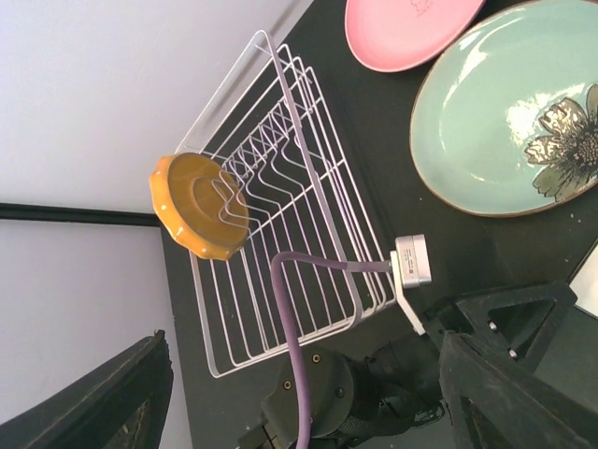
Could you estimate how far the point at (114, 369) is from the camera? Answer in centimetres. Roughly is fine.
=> 7 cm.
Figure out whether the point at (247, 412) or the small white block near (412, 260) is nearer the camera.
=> The small white block near (412, 260).
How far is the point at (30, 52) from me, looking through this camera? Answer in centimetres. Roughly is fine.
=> 54 cm.
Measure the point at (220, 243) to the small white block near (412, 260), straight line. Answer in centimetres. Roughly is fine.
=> 35 cm.
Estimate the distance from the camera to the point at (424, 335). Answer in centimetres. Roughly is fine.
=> 29 cm.
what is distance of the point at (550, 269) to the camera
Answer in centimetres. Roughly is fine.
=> 32 cm.
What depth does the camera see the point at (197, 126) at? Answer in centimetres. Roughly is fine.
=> 79 cm.
